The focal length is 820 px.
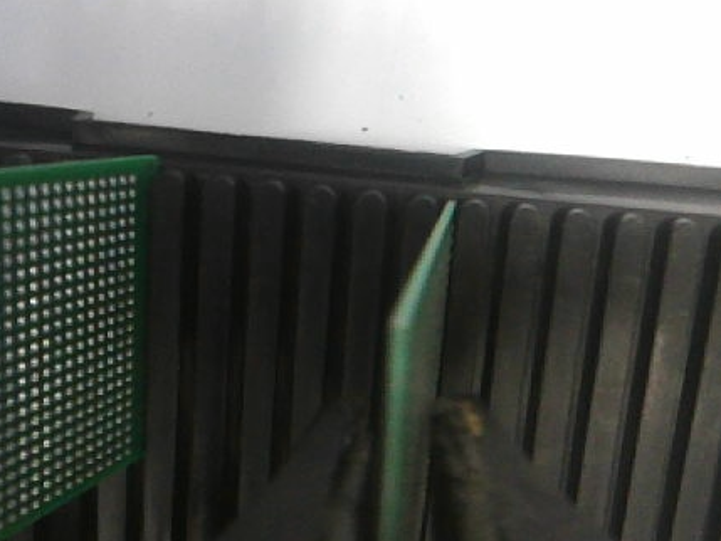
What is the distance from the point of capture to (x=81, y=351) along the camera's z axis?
0.479ft

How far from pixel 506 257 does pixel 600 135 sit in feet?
0.155

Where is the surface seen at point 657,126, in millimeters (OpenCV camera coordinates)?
(64, -31, 176)

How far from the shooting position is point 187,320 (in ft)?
0.521

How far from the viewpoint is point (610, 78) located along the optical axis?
17.6 centimetres

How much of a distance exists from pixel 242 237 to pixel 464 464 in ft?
0.246

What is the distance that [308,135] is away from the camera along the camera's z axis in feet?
0.605

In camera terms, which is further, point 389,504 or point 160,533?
point 160,533

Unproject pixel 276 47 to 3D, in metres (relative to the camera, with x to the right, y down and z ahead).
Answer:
(-0.018, -0.049, 0.183)

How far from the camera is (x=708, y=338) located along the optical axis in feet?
0.484

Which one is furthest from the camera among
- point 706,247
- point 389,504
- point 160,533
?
point 160,533

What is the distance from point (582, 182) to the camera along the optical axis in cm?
17.5

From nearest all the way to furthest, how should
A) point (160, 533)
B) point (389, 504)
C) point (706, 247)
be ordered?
point (389, 504) < point (706, 247) < point (160, 533)

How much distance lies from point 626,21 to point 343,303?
86mm

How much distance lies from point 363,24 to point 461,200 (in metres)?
0.053

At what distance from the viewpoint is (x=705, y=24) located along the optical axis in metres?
0.172

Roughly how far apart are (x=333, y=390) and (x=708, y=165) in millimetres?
94

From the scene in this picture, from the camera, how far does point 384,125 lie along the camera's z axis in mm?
182

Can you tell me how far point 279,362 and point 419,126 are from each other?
6.2 cm

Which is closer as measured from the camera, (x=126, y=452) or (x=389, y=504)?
(x=389, y=504)

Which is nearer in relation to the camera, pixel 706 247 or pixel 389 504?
pixel 389 504

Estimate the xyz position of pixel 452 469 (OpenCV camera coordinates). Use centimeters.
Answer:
(1.1, 2.3, 9.5)

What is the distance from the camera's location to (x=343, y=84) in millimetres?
182
